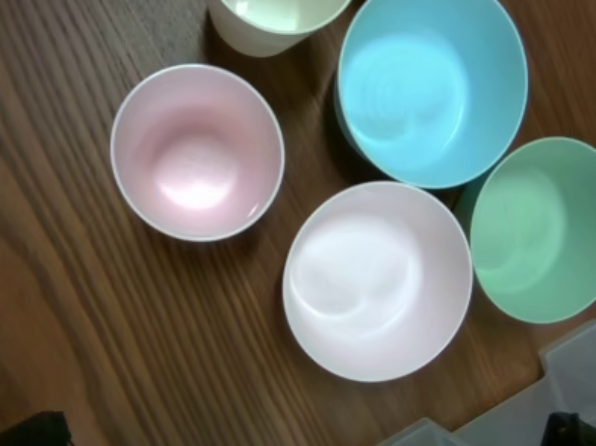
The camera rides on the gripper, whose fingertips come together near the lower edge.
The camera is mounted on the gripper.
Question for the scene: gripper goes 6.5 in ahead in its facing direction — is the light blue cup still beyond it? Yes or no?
Yes.
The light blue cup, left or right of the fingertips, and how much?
About 3.3 in to the right, I think.
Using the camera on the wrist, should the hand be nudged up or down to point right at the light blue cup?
Move the hand up.
